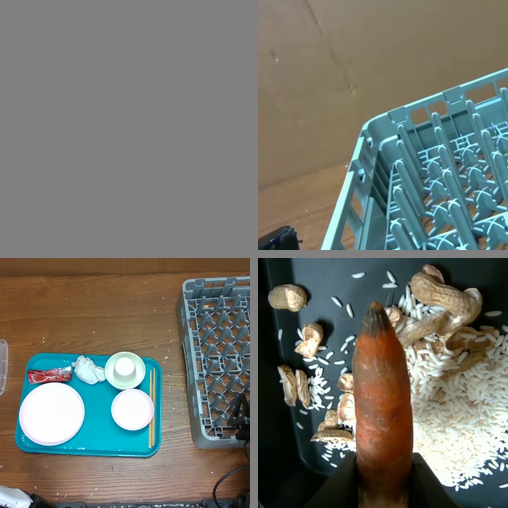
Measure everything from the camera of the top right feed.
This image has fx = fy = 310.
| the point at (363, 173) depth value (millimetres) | 399 |
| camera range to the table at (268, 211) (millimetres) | 627 |
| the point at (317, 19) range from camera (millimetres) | 577 |
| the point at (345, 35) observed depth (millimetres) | 582 |
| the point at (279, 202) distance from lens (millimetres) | 641 |
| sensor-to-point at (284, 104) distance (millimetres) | 651 |
